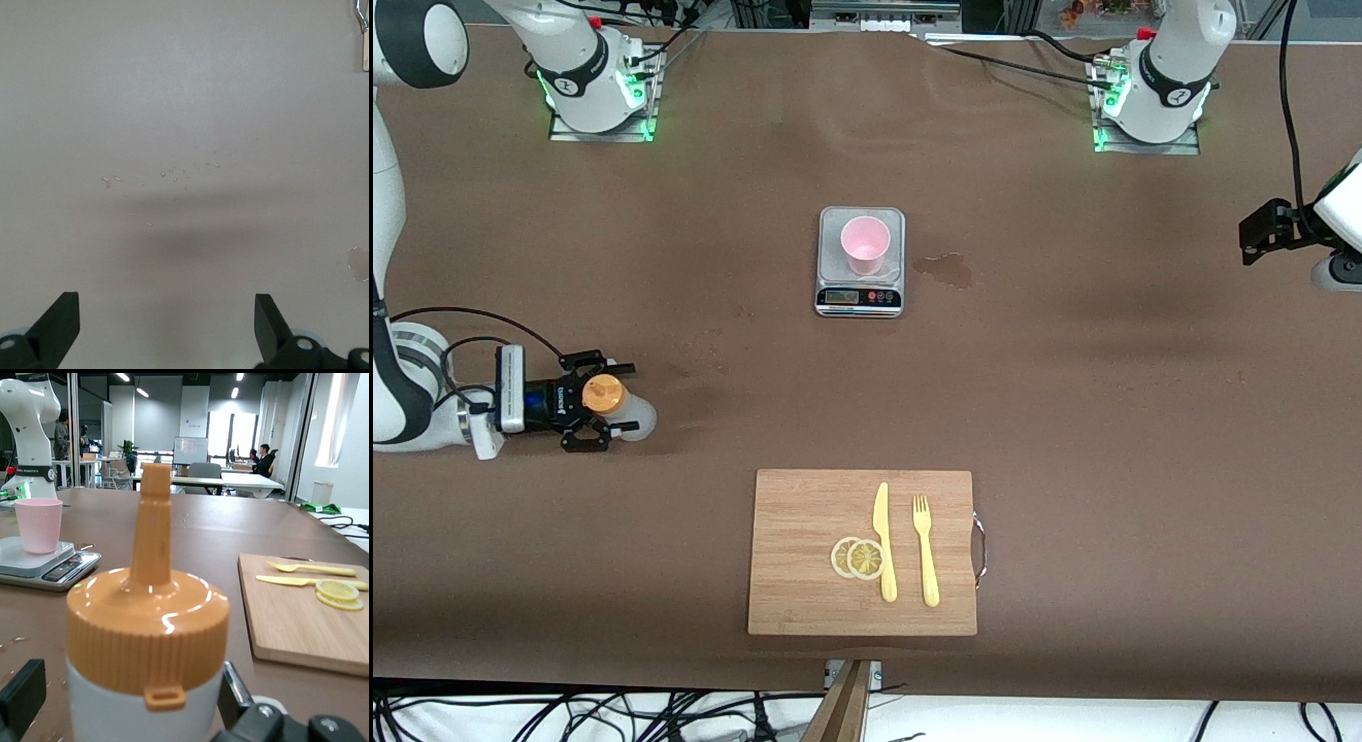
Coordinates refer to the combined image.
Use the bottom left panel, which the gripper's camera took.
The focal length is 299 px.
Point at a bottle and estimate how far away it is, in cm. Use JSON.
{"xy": [148, 633], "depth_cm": 7.9}
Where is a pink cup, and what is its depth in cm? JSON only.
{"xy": [38, 523], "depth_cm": 47.1}
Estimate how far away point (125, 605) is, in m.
0.086
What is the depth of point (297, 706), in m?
0.262
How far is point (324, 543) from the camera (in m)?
0.791
